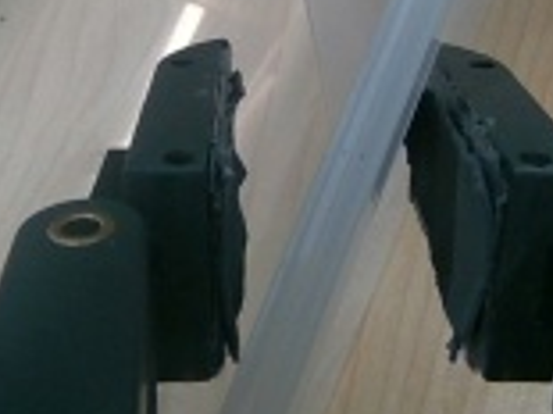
The camera is separated from the surface at (333,112) by 0.181 m.
The real-world distance between the surface at (201,298) and the surface at (140,212) is approximately 0.012 m.
Checking the surface at (294,115) against the surface at (90,330), the one with less depth is the surface at (90,330).
The surface at (201,298) has a depth from the camera of 0.085 m.
The distance from the camera to the surface at (326,87) minus the distance to the surface at (519,358) comes out to 0.098 m.
